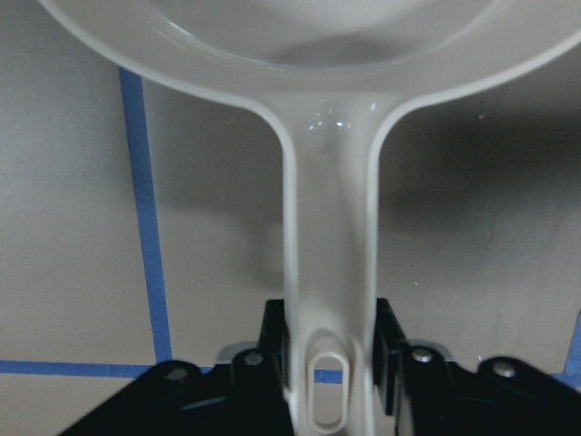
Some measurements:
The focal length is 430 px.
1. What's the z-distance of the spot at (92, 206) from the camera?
Estimated at 213 millimetres.
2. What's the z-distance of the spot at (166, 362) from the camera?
Estimated at 98 millimetres.
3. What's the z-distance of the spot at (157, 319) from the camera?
Estimated at 236 millimetres.
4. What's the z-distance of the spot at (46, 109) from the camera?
Estimated at 197 millimetres.
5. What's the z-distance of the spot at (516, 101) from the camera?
Estimated at 193 millimetres.
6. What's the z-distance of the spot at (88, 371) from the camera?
Estimated at 250 millimetres.
